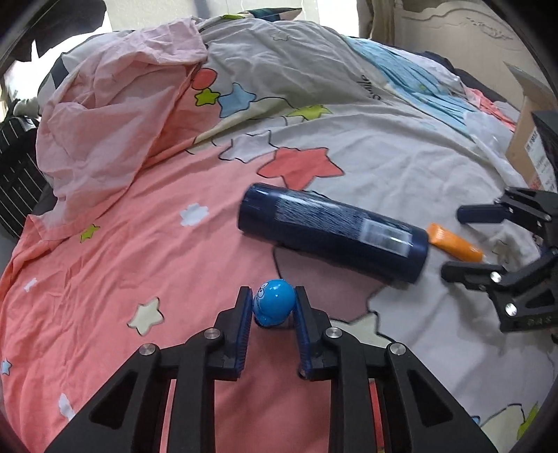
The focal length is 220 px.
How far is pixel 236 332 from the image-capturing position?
3.05 inches

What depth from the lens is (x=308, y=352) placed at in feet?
0.221

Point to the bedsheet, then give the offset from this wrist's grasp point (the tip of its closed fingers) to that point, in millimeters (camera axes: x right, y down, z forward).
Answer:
[139, 244], offset (-120, -30, 40)

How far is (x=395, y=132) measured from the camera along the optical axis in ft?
0.765

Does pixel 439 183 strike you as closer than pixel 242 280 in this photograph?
No

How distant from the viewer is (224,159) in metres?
0.232

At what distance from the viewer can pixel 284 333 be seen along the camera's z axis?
12.0 cm

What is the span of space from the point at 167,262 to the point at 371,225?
15.1cm

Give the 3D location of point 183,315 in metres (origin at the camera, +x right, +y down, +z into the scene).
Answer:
(-0.060, 0.052, 0.132)

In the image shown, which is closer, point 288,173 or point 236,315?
point 236,315

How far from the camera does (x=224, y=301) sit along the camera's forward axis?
13.6 cm

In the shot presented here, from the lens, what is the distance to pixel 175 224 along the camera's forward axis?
0.594ft

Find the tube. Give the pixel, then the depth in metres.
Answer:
[453, 244], 0.127 metres

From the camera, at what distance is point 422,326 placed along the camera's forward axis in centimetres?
10.5

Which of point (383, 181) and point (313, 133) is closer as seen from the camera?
point (383, 181)

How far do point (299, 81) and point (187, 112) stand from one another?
0.179 metres

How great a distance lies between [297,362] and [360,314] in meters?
0.048

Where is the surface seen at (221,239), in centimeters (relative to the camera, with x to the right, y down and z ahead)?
(-3.9, 0.0, 16.6)
